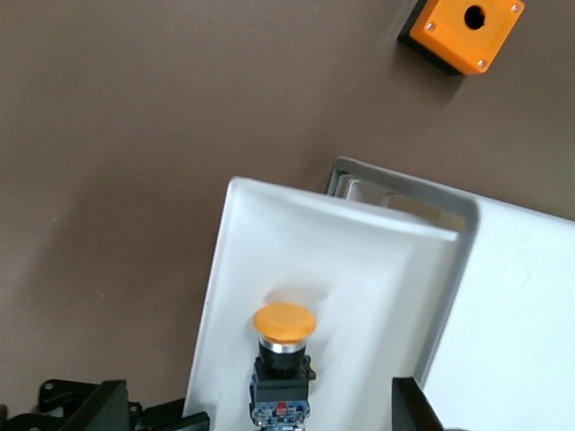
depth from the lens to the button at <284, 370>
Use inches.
It's 10.9 inches away.
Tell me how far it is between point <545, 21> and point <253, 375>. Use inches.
It's about 19.2 inches.
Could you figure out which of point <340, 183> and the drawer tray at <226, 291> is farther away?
The more distant is point <340, 183>.
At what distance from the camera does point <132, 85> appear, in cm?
That's 44.3 centimetres.
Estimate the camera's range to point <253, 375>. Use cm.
28.9 centimetres from the camera.
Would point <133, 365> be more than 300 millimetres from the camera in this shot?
yes
